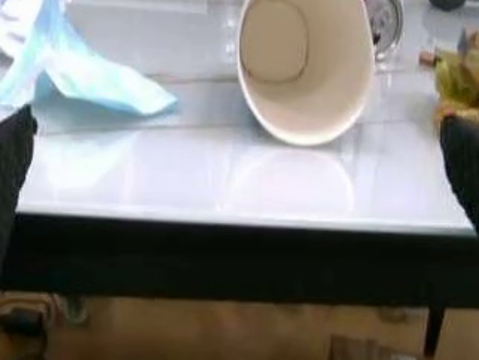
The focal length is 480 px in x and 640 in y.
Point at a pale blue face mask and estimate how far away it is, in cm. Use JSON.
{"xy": [52, 60], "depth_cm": 29.7}
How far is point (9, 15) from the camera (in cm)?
43.6
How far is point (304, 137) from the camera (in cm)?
30.0
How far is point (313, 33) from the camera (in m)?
0.316
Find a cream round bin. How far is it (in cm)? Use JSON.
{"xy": [304, 37], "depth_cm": 32.0}
